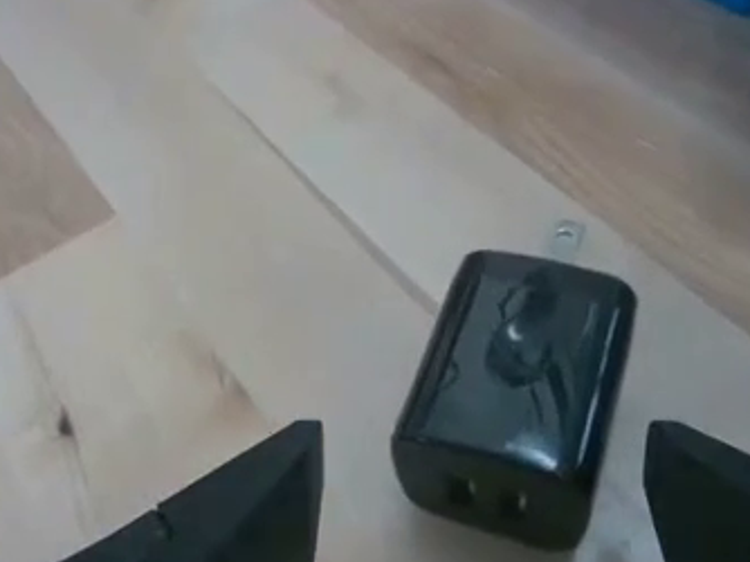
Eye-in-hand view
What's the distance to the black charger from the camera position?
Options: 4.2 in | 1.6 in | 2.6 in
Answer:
4.2 in
